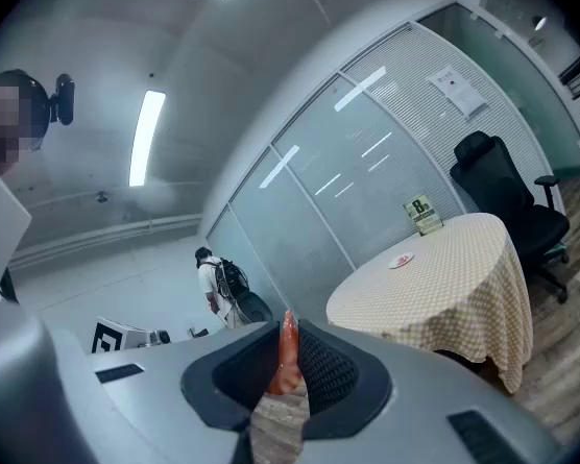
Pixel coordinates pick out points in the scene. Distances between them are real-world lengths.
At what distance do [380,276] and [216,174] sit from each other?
2633 mm

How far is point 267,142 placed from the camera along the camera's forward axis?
5.765ft

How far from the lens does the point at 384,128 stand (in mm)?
1127

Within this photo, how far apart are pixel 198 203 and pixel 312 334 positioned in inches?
130.37

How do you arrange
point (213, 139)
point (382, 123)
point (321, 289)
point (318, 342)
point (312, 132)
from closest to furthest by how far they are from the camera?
point (318, 342) < point (382, 123) < point (312, 132) < point (321, 289) < point (213, 139)

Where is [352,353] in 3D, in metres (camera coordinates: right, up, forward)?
(0.028, -0.054, 0.057)

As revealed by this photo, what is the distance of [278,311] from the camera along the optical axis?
2134 mm

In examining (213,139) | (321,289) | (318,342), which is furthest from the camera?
(213,139)

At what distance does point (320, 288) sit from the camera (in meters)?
1.70

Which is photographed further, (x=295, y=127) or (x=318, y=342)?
(x=295, y=127)

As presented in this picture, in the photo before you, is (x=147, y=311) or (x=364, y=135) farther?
(x=147, y=311)

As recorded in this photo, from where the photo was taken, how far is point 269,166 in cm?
183.8

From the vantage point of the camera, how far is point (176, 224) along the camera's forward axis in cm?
249.6

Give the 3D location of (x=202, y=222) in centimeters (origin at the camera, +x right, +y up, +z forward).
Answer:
(-169.4, 20.2, 284.5)

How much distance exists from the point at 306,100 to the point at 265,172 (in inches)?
36.81

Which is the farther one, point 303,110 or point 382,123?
point 303,110

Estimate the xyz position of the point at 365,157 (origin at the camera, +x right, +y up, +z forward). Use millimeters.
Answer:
(665, 662, 1265)

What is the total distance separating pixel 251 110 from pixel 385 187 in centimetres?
190.7

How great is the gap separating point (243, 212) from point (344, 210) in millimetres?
1399

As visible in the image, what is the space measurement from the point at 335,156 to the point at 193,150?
6.980 feet

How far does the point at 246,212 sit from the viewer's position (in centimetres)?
216.2

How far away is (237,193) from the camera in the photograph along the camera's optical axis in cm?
221.4

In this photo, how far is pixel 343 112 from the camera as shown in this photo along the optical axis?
1280 millimetres
